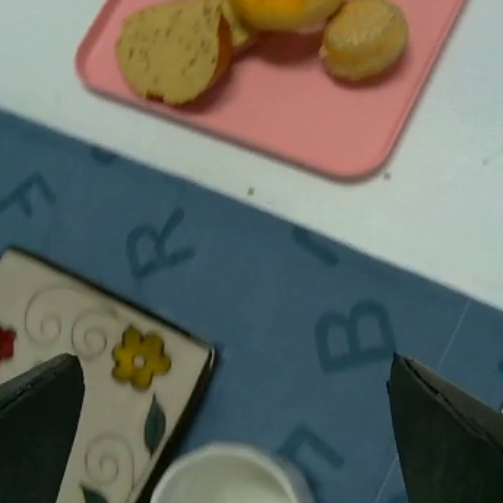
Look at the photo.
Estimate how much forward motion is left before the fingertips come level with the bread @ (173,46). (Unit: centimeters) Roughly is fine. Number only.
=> 38
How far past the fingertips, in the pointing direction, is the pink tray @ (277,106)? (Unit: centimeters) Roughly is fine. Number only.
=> 35
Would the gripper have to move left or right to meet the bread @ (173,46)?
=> left
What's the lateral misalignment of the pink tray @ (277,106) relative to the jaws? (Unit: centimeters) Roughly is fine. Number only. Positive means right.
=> 2
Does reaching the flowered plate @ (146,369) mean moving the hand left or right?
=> left
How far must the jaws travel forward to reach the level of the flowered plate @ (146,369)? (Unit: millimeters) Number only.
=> 152
